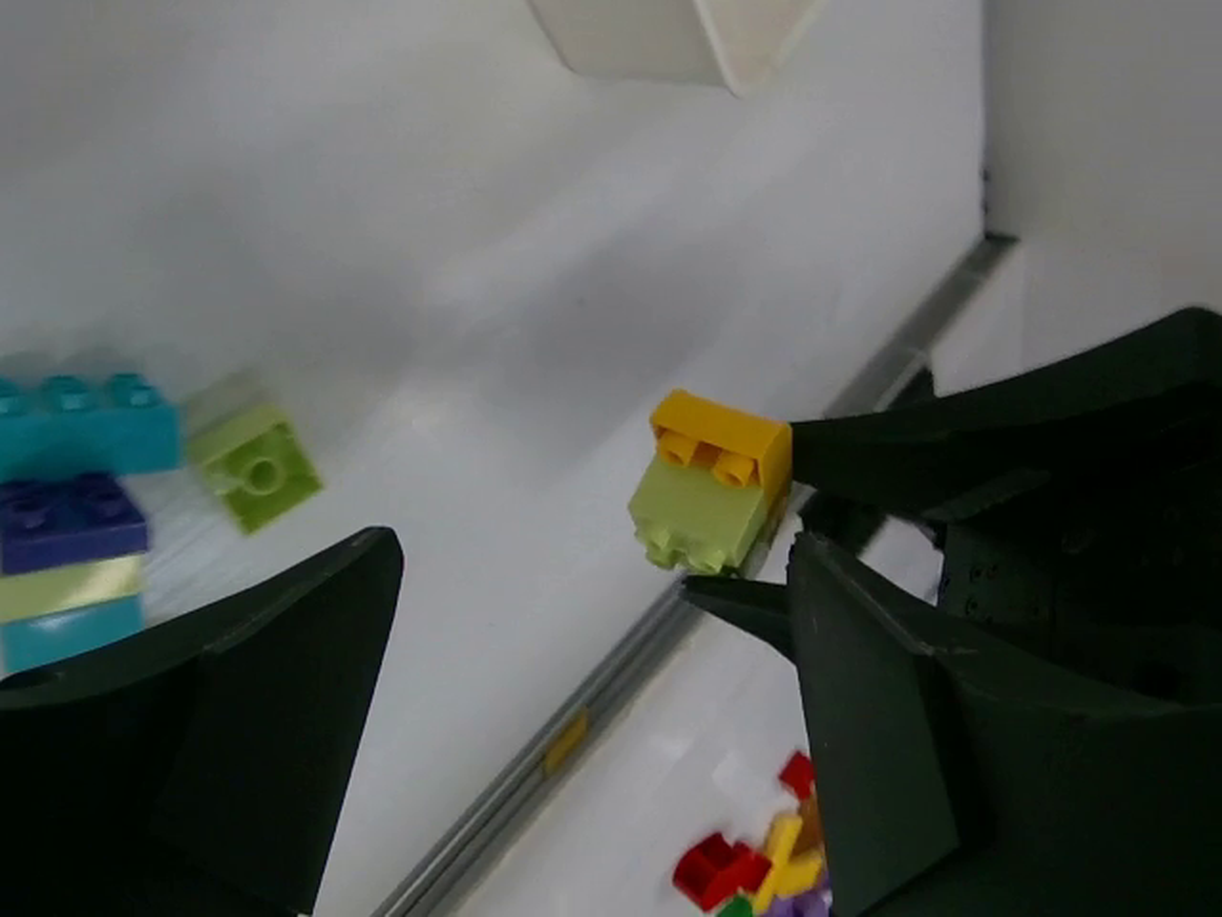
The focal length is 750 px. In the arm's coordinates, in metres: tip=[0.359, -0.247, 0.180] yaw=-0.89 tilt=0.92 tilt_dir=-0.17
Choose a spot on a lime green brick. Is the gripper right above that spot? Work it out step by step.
Lime green brick: at (252, 463)
Spot straight below the gripper: (277, 406)
Error right in the picture ≈ -0.014 m
Error up in the picture ≈ -0.016 m
Picture right, in the arm's axes = (cos(yaw), sin(yaw)) = (cos(-0.89), sin(-0.89)) = (0.629, -0.777)
Picture up, in the arm's axes = (-sin(yaw), cos(yaw)) = (0.777, 0.629)
Move = error right * picture right + error up * picture up = -0.014 * (0.629, -0.777) + (-0.016) * (0.777, 0.629) = (-0.021, 0.001) m
Goal = tip + move = (0.359, -0.247) + (-0.021, 0.001) = (0.338, -0.246) m
Length of the move = sqrt((-0.021)^2 + 0.001^2) = 0.021 m
Lined up (within 0.02 m)? 0.021 >= 0.02, so no
